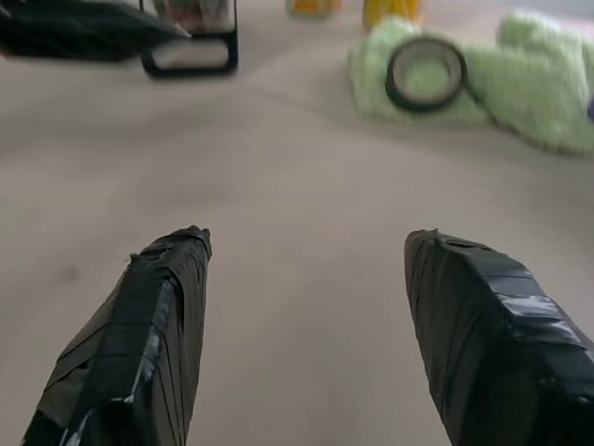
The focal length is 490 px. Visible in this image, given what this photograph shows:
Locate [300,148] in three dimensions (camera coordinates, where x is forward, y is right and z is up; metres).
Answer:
(0.299, 0.002, 0.046)

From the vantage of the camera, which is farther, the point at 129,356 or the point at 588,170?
the point at 588,170

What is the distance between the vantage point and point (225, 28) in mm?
375

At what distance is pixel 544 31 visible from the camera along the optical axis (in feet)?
1.059

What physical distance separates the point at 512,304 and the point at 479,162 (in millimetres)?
244

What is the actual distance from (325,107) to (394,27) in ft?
0.256

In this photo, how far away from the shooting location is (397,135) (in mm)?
317

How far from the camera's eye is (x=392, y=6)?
1.437 feet

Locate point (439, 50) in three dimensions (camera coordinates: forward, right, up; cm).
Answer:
(33.0, 9.6, 11.6)

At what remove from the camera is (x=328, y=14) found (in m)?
0.508

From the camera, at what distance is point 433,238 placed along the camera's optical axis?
0.310 ft

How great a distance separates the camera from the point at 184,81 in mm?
370

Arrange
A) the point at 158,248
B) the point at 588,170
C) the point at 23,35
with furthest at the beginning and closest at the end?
the point at 588,170 → the point at 23,35 → the point at 158,248

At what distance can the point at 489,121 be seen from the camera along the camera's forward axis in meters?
0.326

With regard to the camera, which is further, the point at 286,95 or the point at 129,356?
the point at 286,95

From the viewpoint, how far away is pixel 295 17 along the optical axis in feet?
1.724

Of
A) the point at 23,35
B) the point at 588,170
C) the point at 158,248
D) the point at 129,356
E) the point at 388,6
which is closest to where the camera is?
the point at 129,356

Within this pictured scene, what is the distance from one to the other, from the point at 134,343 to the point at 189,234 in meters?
0.038

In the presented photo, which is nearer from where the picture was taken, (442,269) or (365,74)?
(442,269)

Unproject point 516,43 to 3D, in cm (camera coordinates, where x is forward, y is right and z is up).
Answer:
(33.1, 14.6, 12.0)

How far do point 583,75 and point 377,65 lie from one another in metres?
0.125

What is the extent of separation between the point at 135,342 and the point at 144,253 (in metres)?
0.023

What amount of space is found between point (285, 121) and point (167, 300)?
272 mm
